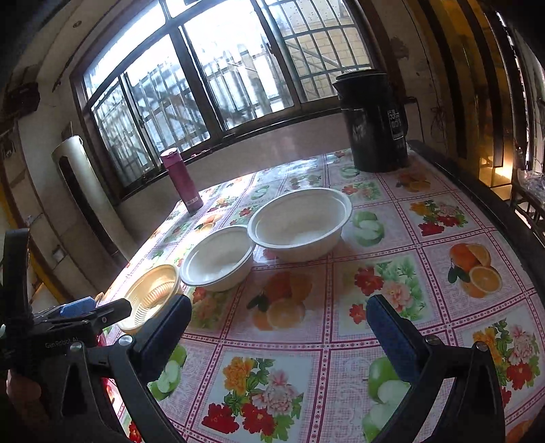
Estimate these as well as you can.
Compare the depth of the surface at (220, 408) and the surface at (199, 134). Which is farther? Use a full sentence. Ranking the surface at (220, 408) and the surface at (199, 134) by depth, the farther comes out as the surface at (199, 134).
What's the front-to-back distance from the surface at (318, 357) to the surface at (391, 255), relative to the camera (cm)? Use a full sentence. From the camera, the surface at (391, 255) is more distant than the surface at (318, 357) by 6.9 cm.
Which has the lower depth value, the surface at (317, 72) or the surface at (191, 263)? Use a full sentence. Of the surface at (191, 263) and the surface at (317, 72), the one nearer the lens is the surface at (191, 263).
